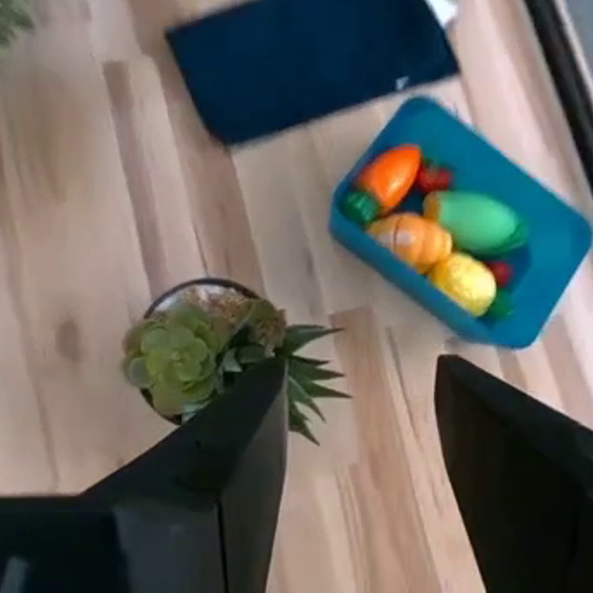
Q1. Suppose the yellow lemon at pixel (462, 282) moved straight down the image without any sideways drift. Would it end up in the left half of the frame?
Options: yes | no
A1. no

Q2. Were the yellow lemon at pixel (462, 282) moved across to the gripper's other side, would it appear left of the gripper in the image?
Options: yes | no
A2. yes

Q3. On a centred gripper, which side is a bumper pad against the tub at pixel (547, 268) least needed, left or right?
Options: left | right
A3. left

